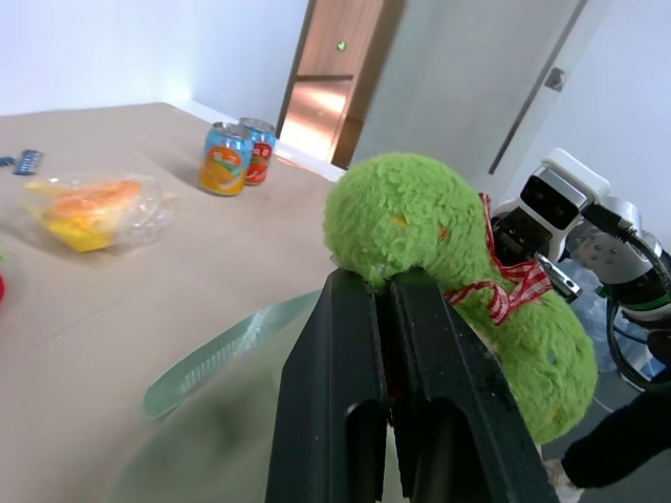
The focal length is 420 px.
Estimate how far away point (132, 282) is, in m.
0.372
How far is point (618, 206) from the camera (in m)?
0.332
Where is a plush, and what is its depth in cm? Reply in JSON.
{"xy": [419, 221], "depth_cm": 8.8}
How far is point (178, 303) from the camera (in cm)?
36.9
